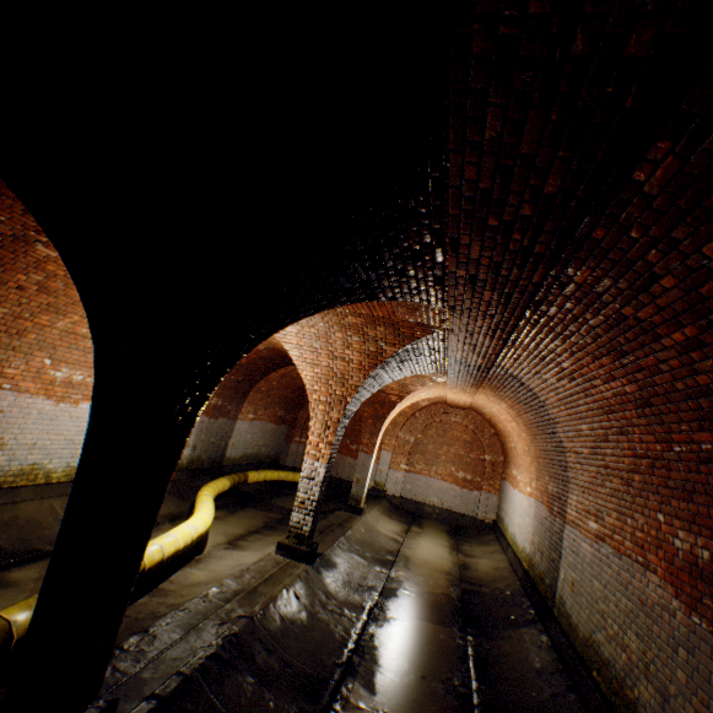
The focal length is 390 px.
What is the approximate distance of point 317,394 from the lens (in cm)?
776

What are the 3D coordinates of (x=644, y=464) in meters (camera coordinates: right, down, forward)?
(3.29, 1.24, 4.39)

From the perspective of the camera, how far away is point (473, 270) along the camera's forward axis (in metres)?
3.48

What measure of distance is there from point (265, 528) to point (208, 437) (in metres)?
3.91

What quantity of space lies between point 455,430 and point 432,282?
1384 centimetres

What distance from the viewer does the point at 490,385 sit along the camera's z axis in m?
9.51

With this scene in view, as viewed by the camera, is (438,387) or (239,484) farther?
(239,484)

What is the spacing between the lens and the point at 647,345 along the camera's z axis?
334 centimetres

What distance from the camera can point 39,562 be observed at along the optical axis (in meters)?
6.20

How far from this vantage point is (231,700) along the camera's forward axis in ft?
13.0

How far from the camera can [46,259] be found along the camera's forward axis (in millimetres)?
5987

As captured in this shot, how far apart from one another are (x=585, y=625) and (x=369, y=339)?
5.32 metres

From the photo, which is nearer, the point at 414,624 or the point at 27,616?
the point at 27,616

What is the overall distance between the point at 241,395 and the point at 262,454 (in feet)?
12.5

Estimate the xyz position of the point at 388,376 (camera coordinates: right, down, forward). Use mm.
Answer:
(681, 420, 8203)

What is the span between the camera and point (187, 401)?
325cm

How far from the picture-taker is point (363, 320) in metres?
6.35

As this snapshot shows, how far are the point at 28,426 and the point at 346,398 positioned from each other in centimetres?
569

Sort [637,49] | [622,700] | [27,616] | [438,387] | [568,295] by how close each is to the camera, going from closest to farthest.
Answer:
[637,49] < [568,295] < [27,616] < [622,700] < [438,387]

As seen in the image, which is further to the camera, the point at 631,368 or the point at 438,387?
the point at 438,387

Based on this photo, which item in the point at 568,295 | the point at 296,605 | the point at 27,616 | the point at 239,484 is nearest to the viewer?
the point at 568,295

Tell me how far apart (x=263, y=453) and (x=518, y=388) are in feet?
38.0

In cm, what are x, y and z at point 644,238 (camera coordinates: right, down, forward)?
(183, -74, 243)
